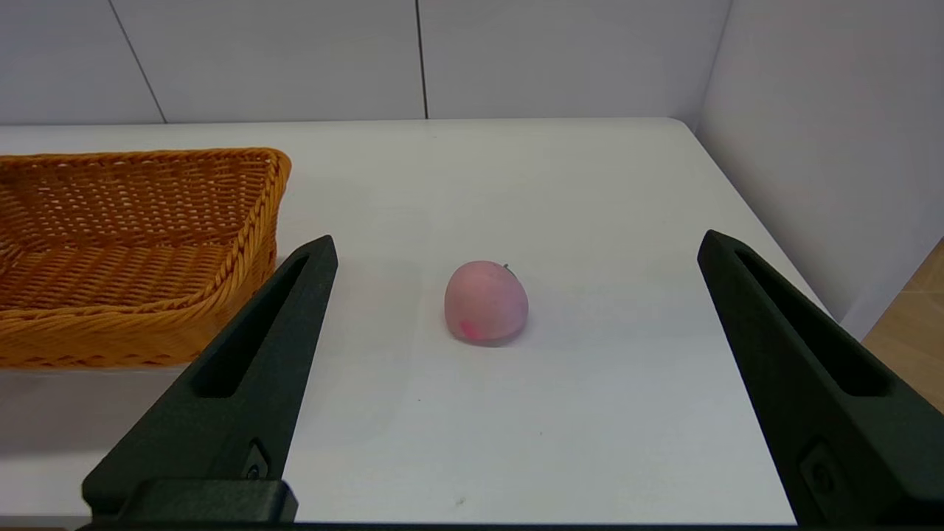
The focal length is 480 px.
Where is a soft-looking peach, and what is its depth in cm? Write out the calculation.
Pixel: (486, 302)
Edges: (444, 303), (528, 303)
Size in pixels = 528 - 444 = 84 px
Actual size ≈ 6.2 cm
Distance from the camera = focal length × actual size / size in pixels = 480 × 6.2 / 84 = 35.4 cm
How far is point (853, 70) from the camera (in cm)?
38.1
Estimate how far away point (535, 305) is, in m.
0.385
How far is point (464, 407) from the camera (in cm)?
31.2
